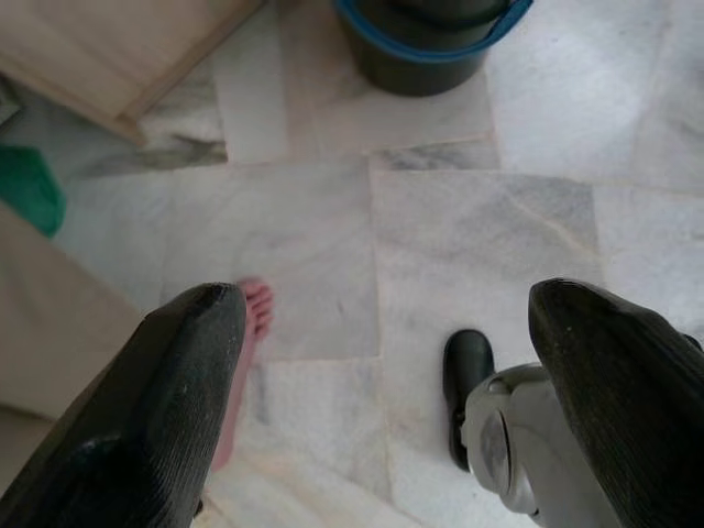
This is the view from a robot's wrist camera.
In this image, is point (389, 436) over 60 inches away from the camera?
Nope.
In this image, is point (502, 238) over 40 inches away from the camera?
Nope.
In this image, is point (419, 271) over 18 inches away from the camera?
Yep.
